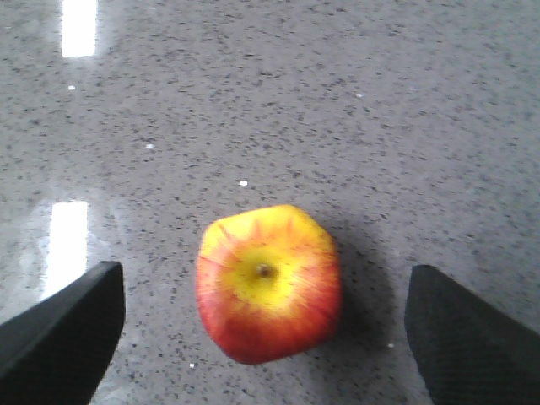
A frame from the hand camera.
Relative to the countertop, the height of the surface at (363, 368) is 0 mm.
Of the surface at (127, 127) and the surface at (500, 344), the surface at (127, 127) is lower.
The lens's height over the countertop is 236 mm.
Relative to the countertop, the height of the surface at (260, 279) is 62 mm.
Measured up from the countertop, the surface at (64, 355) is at 149 mm.
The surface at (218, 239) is 63 mm above the countertop.
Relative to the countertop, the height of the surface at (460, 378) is 143 mm.
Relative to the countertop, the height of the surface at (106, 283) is 133 mm.
